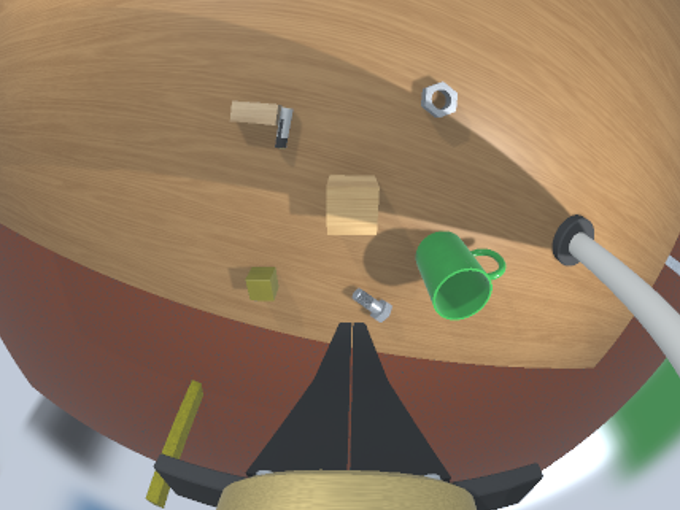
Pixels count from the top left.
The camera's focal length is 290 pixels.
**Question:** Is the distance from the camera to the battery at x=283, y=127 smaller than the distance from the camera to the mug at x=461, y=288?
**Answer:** yes

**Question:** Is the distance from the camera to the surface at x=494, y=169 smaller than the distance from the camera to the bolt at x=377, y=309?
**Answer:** yes

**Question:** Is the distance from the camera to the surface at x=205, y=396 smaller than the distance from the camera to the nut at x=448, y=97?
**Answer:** no

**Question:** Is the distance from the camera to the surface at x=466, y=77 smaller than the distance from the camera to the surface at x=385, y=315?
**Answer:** yes

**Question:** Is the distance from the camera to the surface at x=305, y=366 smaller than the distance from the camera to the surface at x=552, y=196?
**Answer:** no

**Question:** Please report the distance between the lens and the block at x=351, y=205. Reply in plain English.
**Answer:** Approximately 31.1 cm.

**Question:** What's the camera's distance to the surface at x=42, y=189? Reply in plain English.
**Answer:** That's 35.3 cm.

